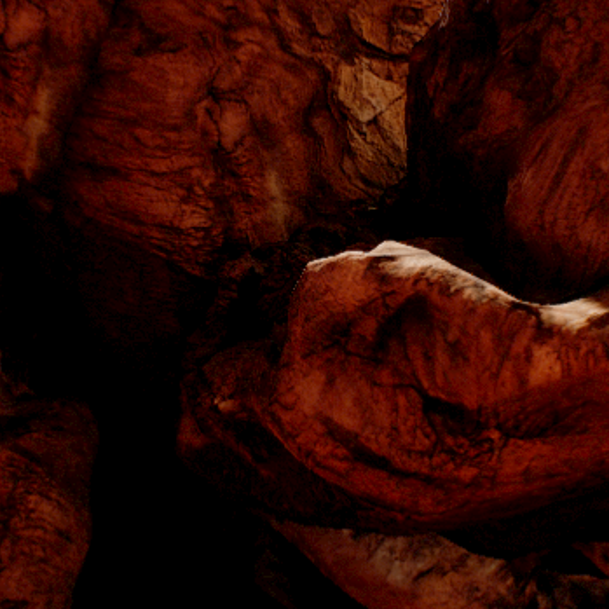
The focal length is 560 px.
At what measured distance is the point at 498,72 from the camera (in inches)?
310

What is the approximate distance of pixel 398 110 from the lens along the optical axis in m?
15.3

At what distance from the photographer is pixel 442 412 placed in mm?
6211

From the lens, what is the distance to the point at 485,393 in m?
5.71

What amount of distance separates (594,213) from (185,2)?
1084cm

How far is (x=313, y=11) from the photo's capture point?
13359 millimetres

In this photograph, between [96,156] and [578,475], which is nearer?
[578,475]

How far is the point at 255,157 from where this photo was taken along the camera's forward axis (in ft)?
44.1

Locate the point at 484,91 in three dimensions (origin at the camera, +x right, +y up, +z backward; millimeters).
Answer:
(2737, 3263, -8366)

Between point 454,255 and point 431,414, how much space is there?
436 cm

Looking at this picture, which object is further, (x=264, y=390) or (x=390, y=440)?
(x=264, y=390)

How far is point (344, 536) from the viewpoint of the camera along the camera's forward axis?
41.3 feet

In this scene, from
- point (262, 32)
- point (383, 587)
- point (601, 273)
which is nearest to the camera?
point (601, 273)

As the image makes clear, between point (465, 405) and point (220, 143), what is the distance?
31.1ft

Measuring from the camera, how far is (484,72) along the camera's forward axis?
8800 mm

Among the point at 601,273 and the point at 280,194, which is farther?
the point at 280,194

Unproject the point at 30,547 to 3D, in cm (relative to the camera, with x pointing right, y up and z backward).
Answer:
(-581, -510, -1208)

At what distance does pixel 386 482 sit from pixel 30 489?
895 centimetres

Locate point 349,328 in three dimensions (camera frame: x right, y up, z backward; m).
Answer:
(0.53, -0.26, -6.54)

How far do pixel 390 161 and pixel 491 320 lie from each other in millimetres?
10783

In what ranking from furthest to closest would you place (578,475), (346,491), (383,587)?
(383,587), (346,491), (578,475)

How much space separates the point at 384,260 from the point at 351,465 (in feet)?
8.66

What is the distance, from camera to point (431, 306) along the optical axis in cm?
589
